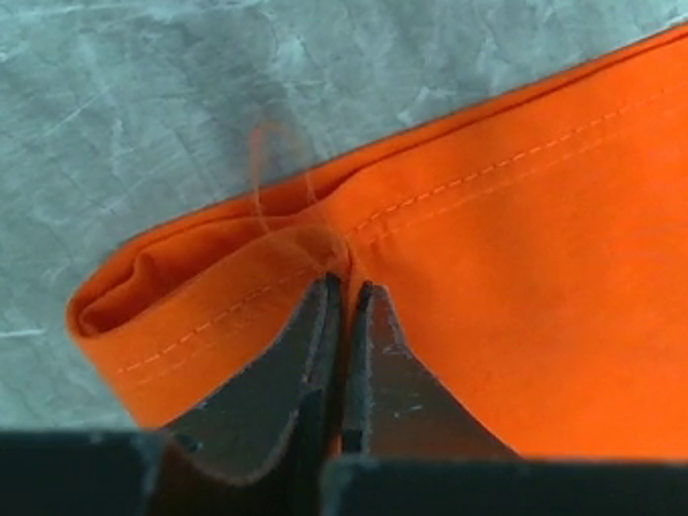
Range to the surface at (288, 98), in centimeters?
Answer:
About 16.3 cm
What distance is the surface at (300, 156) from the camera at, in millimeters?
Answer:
About 170 mm
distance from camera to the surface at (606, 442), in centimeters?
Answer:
About 23.2 cm
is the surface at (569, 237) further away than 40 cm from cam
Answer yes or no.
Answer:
No
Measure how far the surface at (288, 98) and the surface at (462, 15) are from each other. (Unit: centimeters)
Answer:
About 4.0 cm
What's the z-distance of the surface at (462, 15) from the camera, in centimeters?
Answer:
About 16.2 cm
